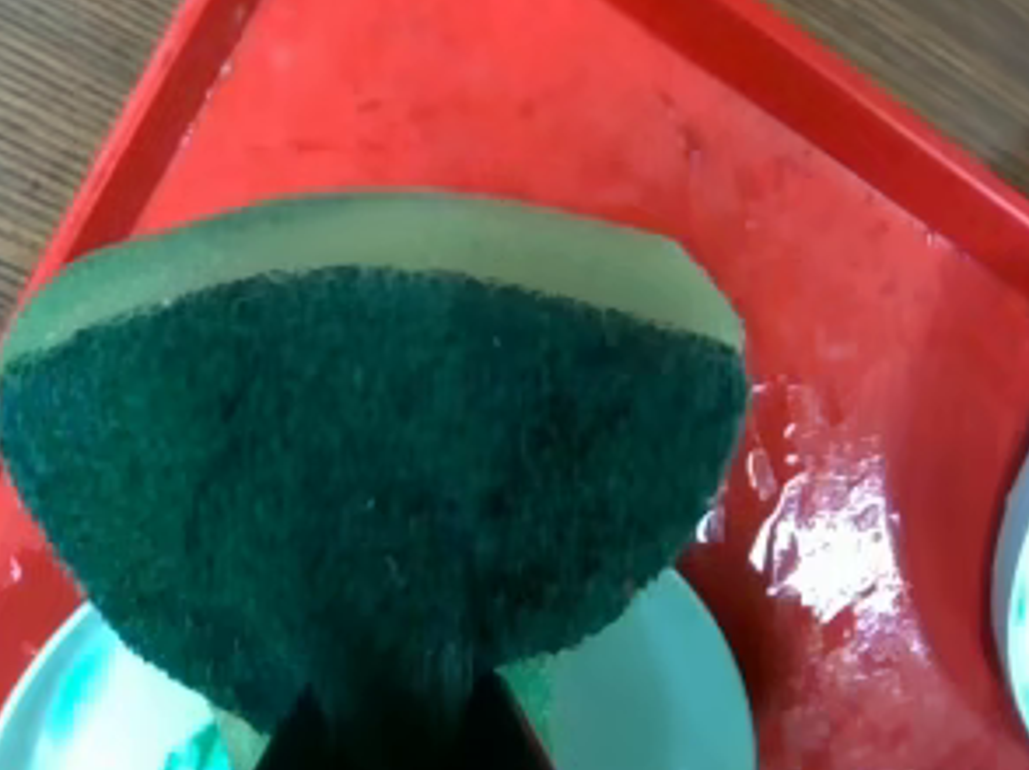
### Can I get the width of the green sponge near column 376, row 404 (centimeters)?
Approximately 5.4cm.

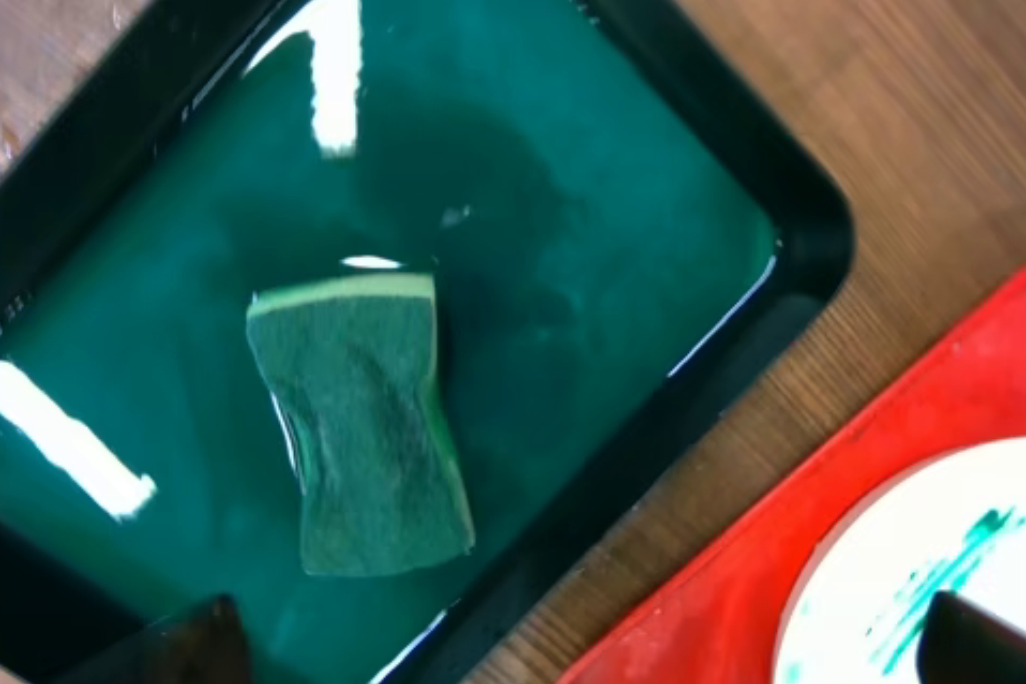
### Can I get the width of the sponge near column 343, row 331 (centimeters)?
Approximately 4.7cm.

